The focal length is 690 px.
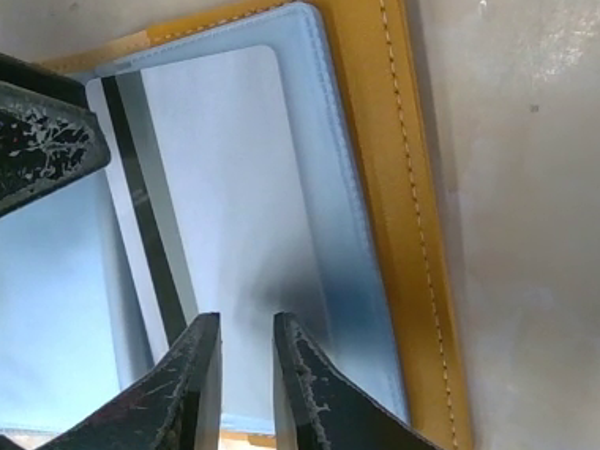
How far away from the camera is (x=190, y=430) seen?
8.8cm

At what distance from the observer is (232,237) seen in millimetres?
152

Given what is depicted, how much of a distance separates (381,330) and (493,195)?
0.035 m

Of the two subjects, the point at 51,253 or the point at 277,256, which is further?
the point at 51,253

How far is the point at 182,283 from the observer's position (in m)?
0.162

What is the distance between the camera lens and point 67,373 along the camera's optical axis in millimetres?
183

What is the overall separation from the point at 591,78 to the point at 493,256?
0.036 meters

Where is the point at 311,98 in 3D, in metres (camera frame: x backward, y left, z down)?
(-0.134, -0.002, -0.025)

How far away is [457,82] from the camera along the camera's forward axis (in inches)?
4.98

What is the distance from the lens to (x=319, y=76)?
0.432 ft

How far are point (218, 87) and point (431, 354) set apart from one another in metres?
0.070

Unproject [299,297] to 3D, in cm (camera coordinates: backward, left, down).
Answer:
(-14.8, 0.0, 1.6)

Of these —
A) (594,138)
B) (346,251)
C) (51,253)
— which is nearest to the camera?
(594,138)

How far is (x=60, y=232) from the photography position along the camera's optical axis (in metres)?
0.172

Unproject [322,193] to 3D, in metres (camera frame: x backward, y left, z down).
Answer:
(-0.139, -0.004, -0.006)

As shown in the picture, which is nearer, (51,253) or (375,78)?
(375,78)

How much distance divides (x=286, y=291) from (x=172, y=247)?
0.031 m

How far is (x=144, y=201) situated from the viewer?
0.160 m

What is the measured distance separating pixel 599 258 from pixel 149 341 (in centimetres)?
10.8

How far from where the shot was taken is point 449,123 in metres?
0.129

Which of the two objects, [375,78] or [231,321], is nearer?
[375,78]

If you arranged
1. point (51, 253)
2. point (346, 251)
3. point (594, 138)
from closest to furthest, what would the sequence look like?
point (594, 138) → point (346, 251) → point (51, 253)
